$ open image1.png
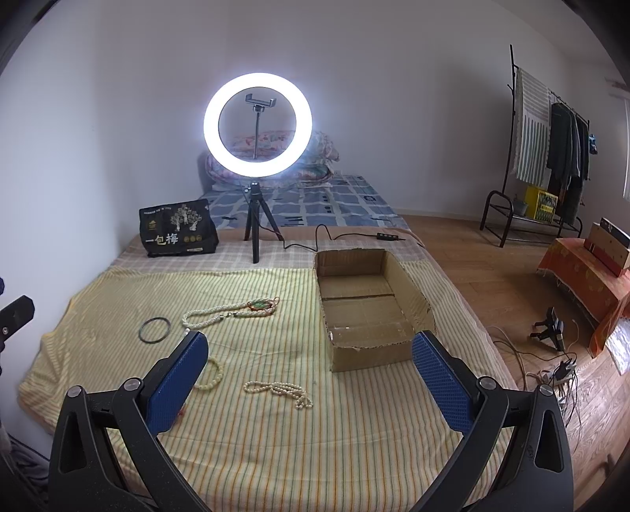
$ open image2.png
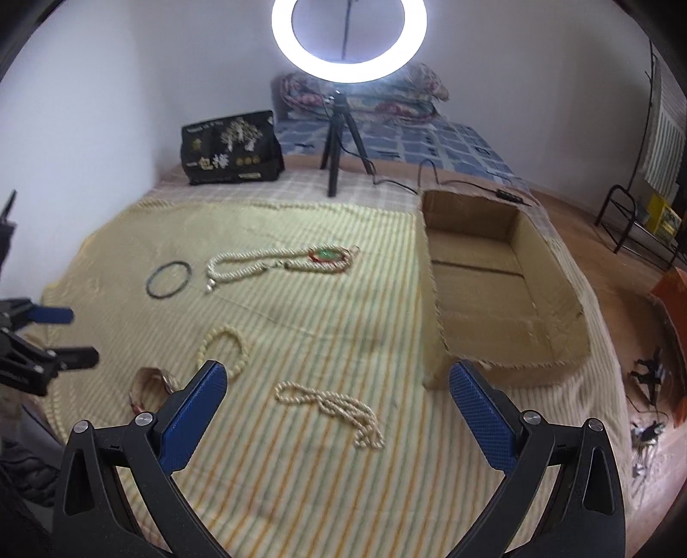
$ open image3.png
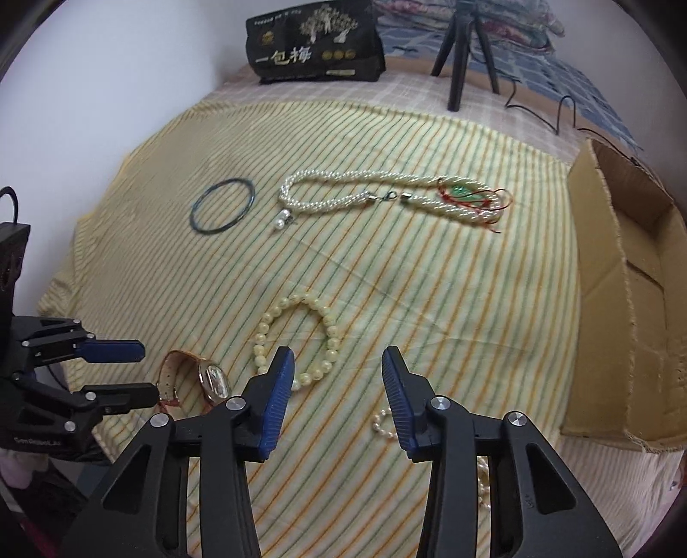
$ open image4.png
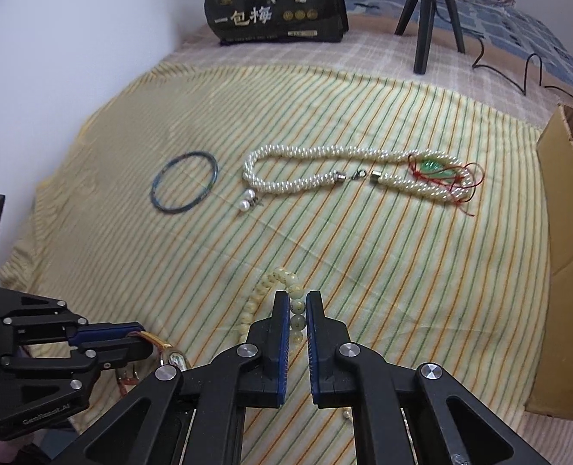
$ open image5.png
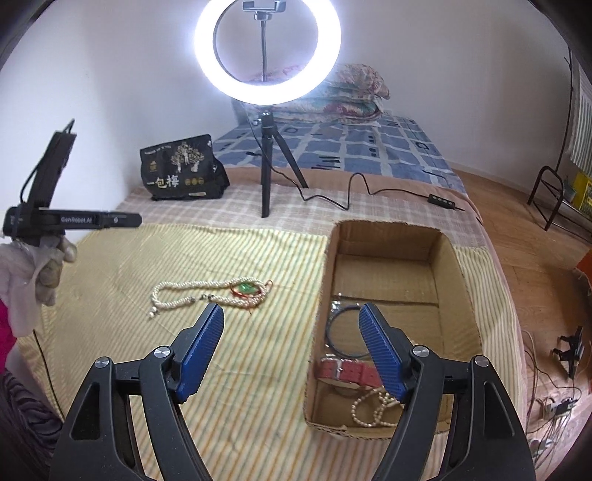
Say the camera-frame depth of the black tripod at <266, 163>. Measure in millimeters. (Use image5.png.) I'd estimate 419 mm.
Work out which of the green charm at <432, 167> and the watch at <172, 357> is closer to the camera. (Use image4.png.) Should be the watch.
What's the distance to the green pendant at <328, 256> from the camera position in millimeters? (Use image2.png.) Roughly 334 mm from the viewpoint.
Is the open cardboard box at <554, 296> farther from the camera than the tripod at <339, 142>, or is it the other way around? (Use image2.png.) The tripod is further.
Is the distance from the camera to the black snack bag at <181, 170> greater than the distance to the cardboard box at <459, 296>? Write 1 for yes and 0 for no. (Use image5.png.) 1
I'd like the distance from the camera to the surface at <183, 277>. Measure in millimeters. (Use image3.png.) Around 202 mm.
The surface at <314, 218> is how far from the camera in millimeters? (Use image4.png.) 186 mm.
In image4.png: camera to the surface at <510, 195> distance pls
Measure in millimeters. Estimated at 158 mm.
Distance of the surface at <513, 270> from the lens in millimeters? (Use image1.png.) Estimated at 1157 mm.
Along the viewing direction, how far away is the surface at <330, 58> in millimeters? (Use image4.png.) Roughly 293 mm.
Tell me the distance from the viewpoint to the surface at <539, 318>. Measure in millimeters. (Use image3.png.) It's 142 mm away.
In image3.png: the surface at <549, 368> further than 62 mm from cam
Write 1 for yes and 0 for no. 1
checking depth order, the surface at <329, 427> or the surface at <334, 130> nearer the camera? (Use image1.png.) The surface at <329, 427>, I think.
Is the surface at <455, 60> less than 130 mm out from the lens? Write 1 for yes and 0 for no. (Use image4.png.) 0
